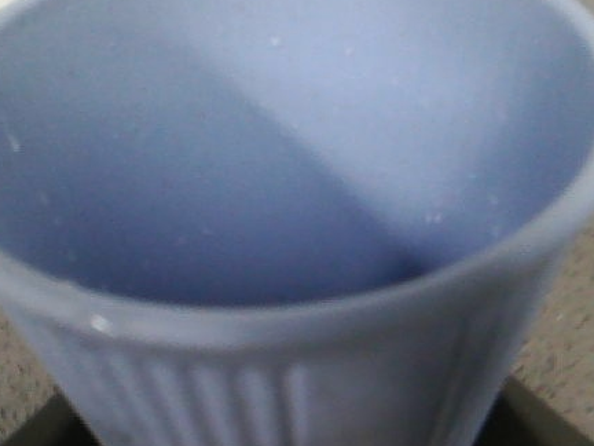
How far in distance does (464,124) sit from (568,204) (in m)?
0.046

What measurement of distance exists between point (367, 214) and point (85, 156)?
0.178 feet

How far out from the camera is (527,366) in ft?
0.683

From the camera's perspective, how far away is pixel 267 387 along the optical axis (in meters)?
0.060

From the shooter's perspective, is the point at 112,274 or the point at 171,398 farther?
the point at 112,274

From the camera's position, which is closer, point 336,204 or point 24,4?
point 24,4

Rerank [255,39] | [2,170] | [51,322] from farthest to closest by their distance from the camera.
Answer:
[255,39], [2,170], [51,322]

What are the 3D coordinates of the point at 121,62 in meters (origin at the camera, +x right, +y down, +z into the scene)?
(-0.028, -0.025, 0.107)

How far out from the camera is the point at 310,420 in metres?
0.065

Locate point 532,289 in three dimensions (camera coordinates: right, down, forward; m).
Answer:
(0.023, 0.006, 0.065)

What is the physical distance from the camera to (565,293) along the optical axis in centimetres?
22.7

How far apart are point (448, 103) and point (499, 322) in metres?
0.053

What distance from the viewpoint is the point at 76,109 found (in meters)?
0.103

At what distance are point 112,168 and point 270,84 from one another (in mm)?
31

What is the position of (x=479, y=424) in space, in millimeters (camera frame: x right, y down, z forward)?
(25, 27, 91)

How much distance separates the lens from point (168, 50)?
11.1 centimetres

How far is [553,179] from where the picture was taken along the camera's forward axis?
8.3 centimetres

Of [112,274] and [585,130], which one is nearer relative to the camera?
[585,130]

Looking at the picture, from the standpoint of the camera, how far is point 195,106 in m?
0.118

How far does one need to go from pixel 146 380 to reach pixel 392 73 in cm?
7.2

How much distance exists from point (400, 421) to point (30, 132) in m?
0.065

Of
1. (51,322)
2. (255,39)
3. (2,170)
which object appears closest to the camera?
(51,322)

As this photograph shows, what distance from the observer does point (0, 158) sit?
0.090 metres
